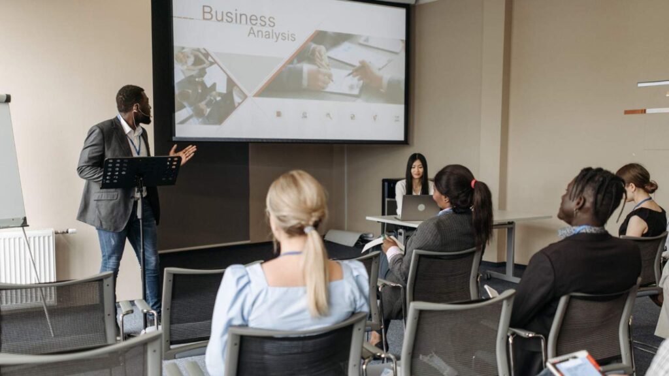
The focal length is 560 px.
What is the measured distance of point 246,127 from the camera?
5.28m

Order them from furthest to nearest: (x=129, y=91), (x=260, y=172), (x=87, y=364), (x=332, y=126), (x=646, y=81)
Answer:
(x=260, y=172) > (x=332, y=126) > (x=646, y=81) > (x=129, y=91) > (x=87, y=364)

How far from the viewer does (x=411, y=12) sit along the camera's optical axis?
6.54m

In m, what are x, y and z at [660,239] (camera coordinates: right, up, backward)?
(1.85, -0.29, -3.16)

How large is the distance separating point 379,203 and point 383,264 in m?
3.71

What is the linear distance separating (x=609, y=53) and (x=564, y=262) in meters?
3.90

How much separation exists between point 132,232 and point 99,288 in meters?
1.76

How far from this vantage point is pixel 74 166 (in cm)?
398

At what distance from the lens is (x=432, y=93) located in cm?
644

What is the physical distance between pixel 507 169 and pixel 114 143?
4005mm

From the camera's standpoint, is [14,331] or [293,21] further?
[293,21]

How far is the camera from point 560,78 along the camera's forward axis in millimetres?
5449

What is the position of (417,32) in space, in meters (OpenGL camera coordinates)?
(0.97, 1.82, -6.55)

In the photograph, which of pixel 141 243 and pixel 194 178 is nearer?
pixel 141 243

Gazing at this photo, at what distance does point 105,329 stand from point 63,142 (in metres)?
2.25

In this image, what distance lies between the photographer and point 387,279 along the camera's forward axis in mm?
3262

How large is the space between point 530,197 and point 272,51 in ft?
9.80

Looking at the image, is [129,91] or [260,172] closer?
[129,91]

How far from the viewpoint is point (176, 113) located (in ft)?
15.9

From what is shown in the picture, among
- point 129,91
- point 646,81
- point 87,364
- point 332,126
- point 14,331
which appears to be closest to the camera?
point 87,364

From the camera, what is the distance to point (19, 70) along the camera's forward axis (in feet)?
12.3

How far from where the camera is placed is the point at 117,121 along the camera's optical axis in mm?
3645

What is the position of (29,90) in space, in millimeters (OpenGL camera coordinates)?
(-2077, 666, -3803)
